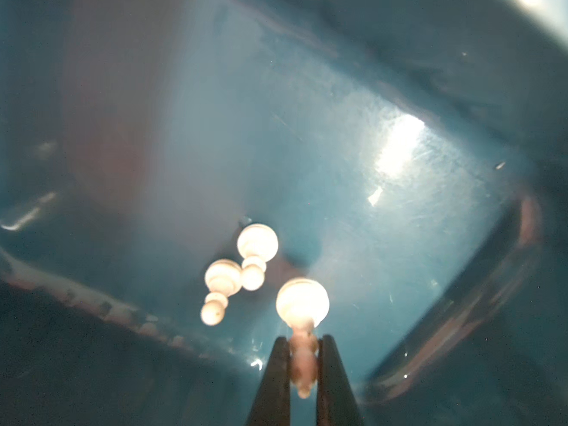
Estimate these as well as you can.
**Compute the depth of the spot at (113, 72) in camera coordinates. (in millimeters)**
94 mm

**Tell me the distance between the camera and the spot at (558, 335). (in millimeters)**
98 mm

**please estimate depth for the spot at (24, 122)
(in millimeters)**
103 mm

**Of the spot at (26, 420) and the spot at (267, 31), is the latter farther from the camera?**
no

